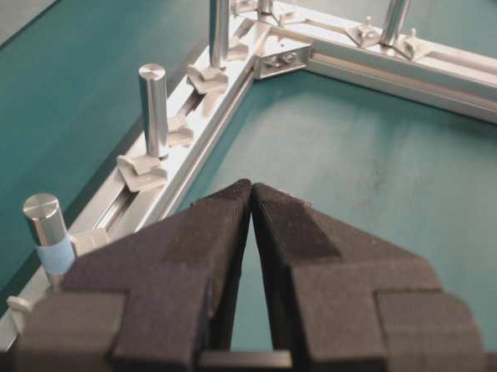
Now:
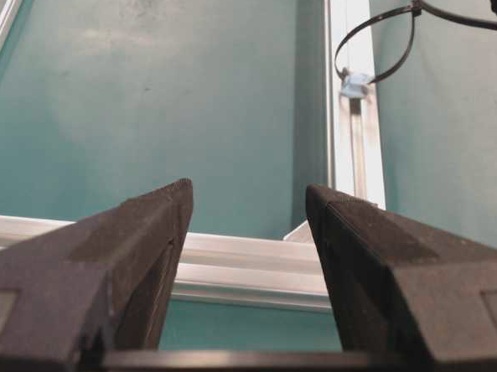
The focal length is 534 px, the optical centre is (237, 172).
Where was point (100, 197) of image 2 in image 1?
out of view
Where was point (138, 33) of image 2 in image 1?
hidden
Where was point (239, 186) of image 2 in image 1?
out of view
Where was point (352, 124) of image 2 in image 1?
out of view
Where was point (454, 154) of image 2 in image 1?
out of view
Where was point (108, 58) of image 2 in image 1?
hidden
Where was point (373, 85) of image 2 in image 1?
out of view
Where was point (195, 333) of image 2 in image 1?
out of view
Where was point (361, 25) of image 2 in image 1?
out of view
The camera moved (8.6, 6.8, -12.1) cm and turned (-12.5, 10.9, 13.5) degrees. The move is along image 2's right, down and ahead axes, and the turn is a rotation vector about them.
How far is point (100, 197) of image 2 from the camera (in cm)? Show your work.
Same point in image 1: out of view, so can't triangulate
Depth ≈ 33.6 cm
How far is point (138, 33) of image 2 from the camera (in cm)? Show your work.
Same point in image 1: hidden, so can't triangulate
Depth ≈ 41.5 cm
